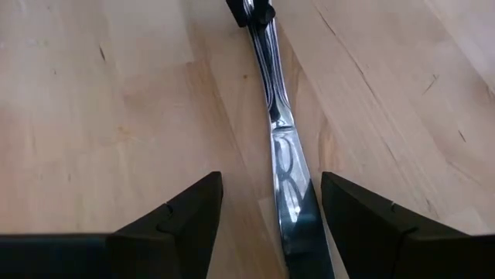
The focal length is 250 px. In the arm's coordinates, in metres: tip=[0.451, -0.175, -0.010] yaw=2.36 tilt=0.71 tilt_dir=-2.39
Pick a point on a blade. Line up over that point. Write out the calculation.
Blade: pixel (288, 194)
Going straight down, the gripper lands at: (272, 185)
Offset right in the image ≈ 0.007 m
Offset up in the image ≈ -0.004 m
Image right, in the arm's axes = (cos(yaw), sin(yaw)) = (cos(2.36), sin(2.36)) = (-0.710, 0.704)
Image up, in the arm's axes = (-sin(yaw), cos(yaw)) = (-0.704, -0.710)
Move = offset right × image right + offset up × image up = 0.007 × (-0.710, 0.704) + (-0.004) × (-0.704, -0.710) = (-0.002, 0.008) m
Target = tip + move = (0.451, -0.175) + (-0.002, 0.008) = (0.449, -0.167) m
Length of the move = √((-0.002)² + 0.008²) = 0.008 m
Lined up before the move (within 0.02 m)? 0.008 < 0.02, so yes
